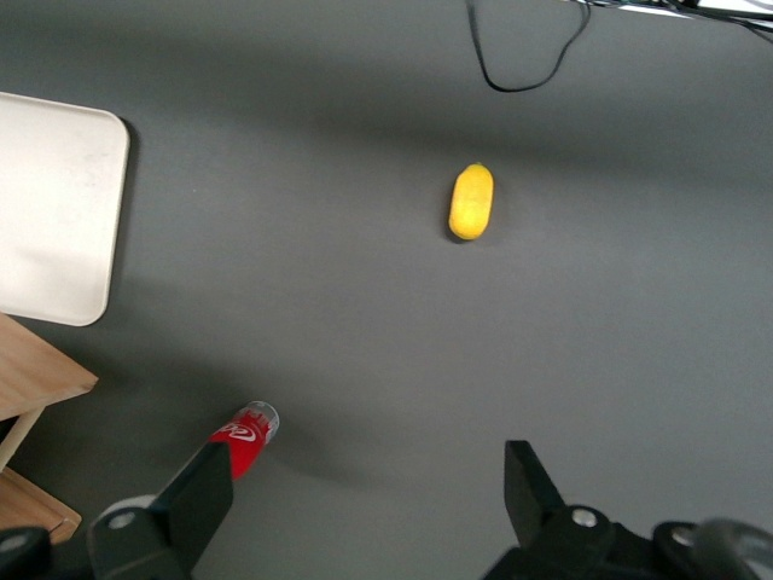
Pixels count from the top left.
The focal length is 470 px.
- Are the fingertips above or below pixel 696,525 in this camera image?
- Above
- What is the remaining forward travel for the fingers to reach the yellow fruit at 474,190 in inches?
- 15.7 inches
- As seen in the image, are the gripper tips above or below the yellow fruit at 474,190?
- Below
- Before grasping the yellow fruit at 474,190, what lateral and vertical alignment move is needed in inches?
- Right: 4.0 inches, then up: 4.7 inches
